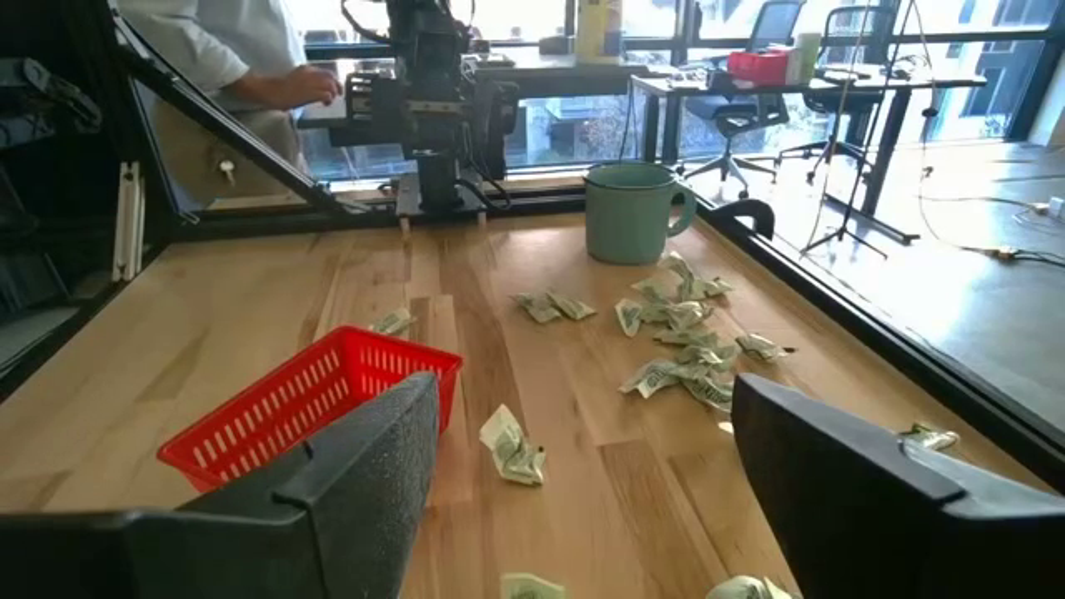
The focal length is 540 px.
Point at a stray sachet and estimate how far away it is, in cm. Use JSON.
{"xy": [520, 458], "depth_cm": 37.6}
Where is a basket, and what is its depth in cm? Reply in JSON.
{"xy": [356, 360], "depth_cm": 41.8}
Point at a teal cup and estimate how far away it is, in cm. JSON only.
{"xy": [629, 188], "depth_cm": 60.2}
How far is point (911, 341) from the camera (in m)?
0.471
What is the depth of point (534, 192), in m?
0.837
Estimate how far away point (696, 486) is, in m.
0.354
